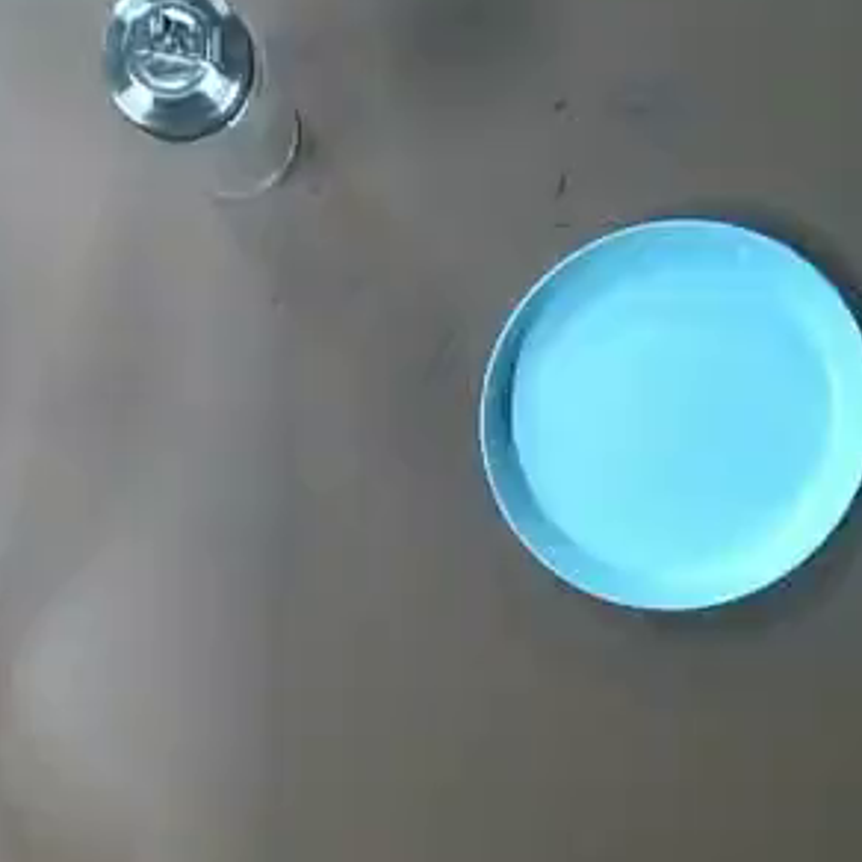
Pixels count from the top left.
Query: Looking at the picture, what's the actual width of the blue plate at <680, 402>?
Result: 188 mm
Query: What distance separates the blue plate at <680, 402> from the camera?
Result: 558 mm
